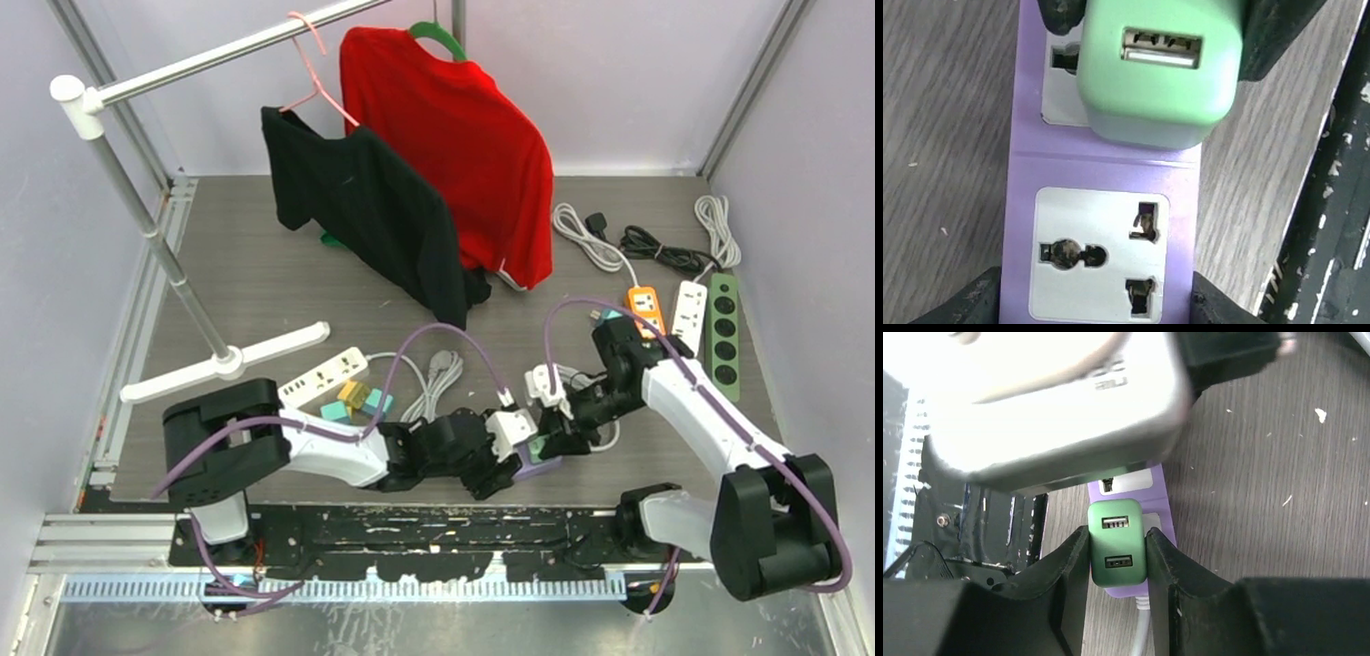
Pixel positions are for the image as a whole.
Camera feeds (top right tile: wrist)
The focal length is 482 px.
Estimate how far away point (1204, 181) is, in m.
0.164
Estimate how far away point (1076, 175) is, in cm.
12.2
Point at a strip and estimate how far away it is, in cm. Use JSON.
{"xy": [1100, 171], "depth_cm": 12.2}
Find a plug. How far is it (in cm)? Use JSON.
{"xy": [1161, 77], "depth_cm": 7.5}
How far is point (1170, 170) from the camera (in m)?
0.122
